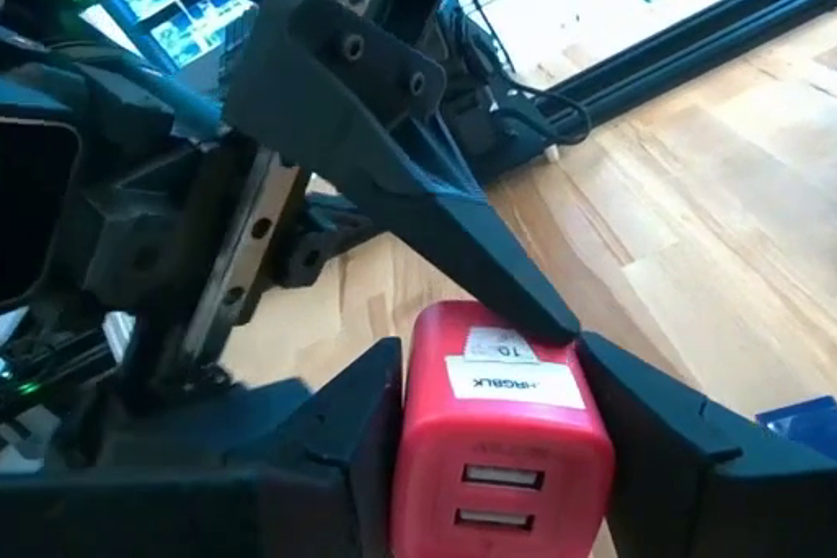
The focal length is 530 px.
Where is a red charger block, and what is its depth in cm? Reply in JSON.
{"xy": [493, 420], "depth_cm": 7.6}
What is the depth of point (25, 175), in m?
0.107
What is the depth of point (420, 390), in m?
0.083
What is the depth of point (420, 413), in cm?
7.8
